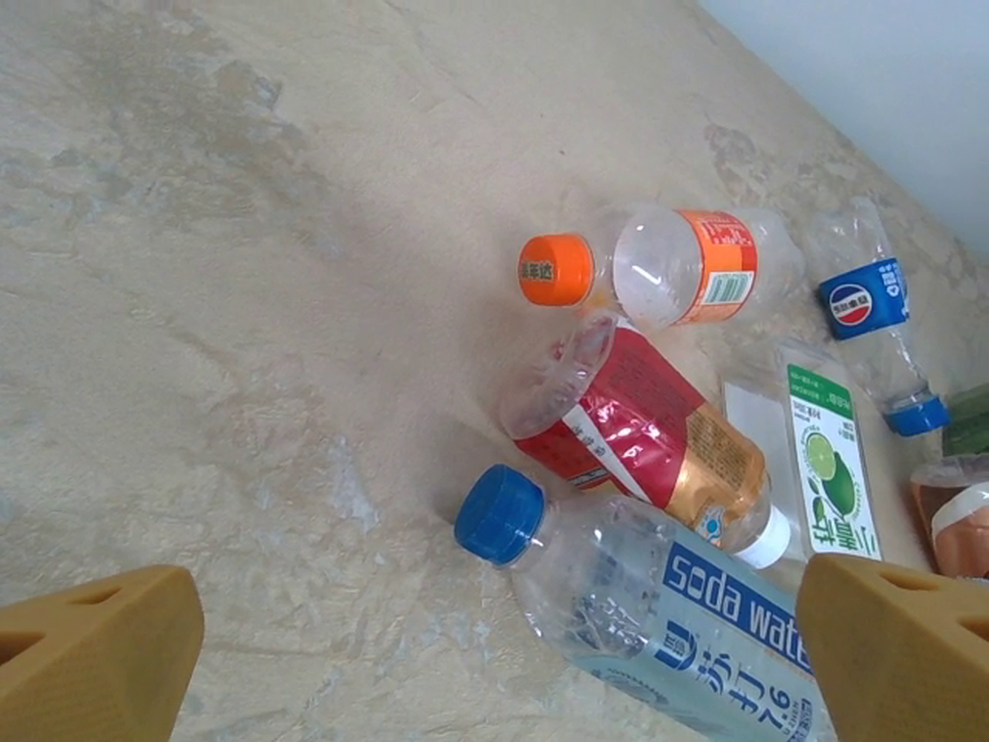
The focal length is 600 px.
> What width must the gripper clear to close on the orange cap (metres)?
0.032 m.
> what length is the blue-capped bottle at (856, 271)
In metres, please.
0.154 m.
> Find the distance between the blue label at (863, 300) and the camera. In metres, please.
0.380 m.
